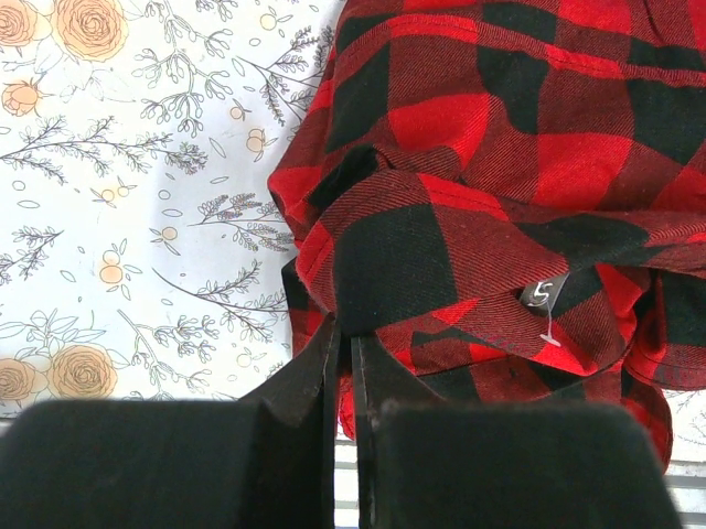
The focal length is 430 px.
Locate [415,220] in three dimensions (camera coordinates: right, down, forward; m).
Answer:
(0.019, -0.016, 0.135)

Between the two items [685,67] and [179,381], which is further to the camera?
[179,381]

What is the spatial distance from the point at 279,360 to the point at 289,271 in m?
0.060

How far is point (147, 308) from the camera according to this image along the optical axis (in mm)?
259

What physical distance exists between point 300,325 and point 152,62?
17.3 cm

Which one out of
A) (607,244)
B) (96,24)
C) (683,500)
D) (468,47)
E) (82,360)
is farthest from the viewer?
(683,500)

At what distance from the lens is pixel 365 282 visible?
13.0 cm

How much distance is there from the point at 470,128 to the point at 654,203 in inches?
3.85

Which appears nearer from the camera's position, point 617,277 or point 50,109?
point 617,277

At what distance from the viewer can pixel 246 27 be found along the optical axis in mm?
244

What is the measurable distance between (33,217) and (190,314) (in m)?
0.103

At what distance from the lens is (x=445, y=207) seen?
5.49 inches

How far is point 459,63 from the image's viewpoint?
7.25 inches

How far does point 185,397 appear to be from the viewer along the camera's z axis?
271 millimetres

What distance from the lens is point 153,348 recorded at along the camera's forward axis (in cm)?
26.3

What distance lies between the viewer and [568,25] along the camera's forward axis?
203 millimetres

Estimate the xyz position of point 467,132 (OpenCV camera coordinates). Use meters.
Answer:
(0.043, -0.054, 0.167)

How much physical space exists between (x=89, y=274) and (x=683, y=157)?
12.44 inches

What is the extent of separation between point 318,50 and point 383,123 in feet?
0.359

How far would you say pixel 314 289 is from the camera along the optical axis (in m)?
0.149

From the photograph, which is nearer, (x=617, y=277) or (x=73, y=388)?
(x=617, y=277)

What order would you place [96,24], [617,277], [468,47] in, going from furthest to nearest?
1. [96,24]
2. [617,277]
3. [468,47]

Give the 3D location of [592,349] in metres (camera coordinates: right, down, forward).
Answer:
(0.104, 0.035, 0.186)
